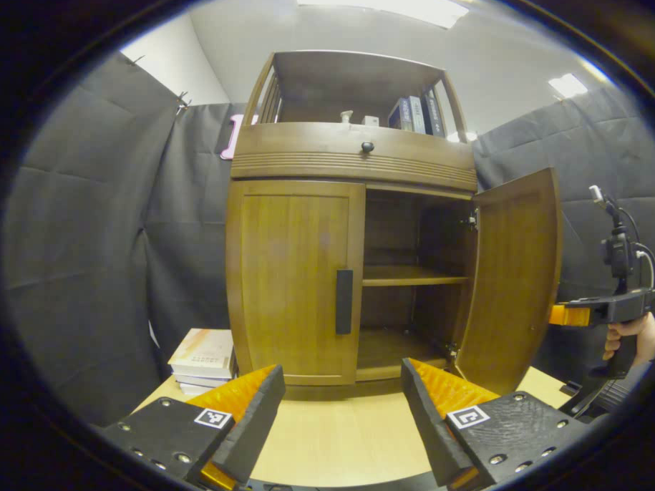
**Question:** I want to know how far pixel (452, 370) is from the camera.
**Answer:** approx. 47.2 cm

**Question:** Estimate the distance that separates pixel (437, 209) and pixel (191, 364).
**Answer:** approx. 91.5 cm

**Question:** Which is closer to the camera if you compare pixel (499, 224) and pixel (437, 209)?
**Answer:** pixel (499, 224)

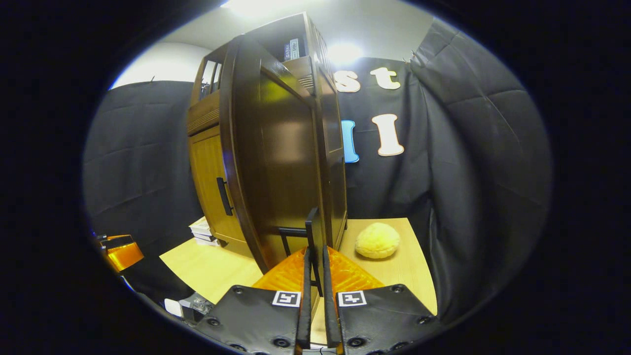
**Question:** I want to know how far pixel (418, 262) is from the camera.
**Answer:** approx. 41.8 cm

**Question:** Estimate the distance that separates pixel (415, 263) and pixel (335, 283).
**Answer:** approx. 55.3 cm

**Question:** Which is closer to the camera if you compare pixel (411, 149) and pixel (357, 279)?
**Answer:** pixel (357, 279)

